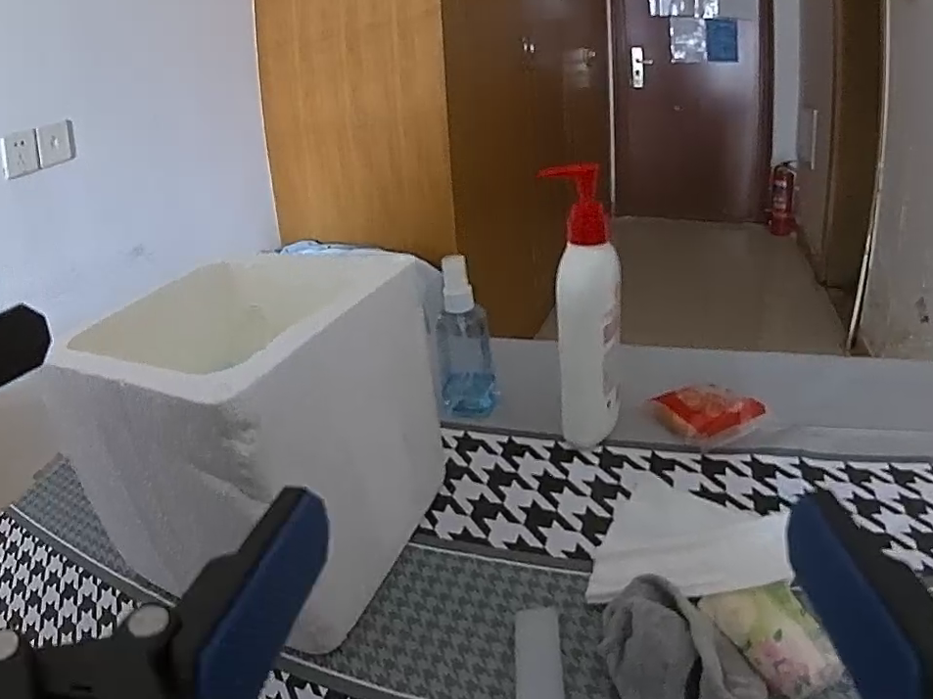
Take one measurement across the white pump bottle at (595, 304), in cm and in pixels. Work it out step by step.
True size ≈ 4.6 cm
Opposite edges: (554, 308), (621, 302)
Size in the image = √((621 − 554)² + (308 − 302)²) = 67 px
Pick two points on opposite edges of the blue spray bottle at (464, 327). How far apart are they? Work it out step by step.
True size ≈ 13.5 cm
Opposite edges: (460, 254), (470, 419)
Size in the image = √((470 − 460)² + (419 − 254)²) = 165 px
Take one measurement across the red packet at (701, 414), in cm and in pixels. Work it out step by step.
True size ≈ 8.5 cm
Opposite edges: (654, 414), (765, 414)
Size in the image = 765 − 654 = 111 px
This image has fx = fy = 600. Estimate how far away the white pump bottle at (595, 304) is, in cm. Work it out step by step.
Distance from the camera = focal length × true size / size in the image = 600 × 4.6 / 67 = 41.2 cm
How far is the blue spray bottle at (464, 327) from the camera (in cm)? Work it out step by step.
Distance from the camera = focal length × true size / size in the image = 600 × 13.5 / 165 = 49.1 cm
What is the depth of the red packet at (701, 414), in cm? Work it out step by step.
Distance from the camera = focal length × true size / size in the image = 600 × 8.5 / 111 = 45.9 cm
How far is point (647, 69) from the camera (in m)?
3.504
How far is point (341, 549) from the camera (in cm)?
27.3
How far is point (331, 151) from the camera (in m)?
1.508
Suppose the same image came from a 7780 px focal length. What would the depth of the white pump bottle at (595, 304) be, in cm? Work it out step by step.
Distance from the camera = focal length × true size / size in the image = 7780 × 4.6 / 67 = 534.1 cm
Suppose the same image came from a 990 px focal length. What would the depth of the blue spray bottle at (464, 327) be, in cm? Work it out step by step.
Distance from the camera = focal length × true size / size in the image = 990 × 13.5 / 165 = 81.0 cm
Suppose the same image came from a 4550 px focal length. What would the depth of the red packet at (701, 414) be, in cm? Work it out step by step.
Distance from the camera = focal length × true size / size in the image = 4550 × 8.5 / 111 = 348.4 cm
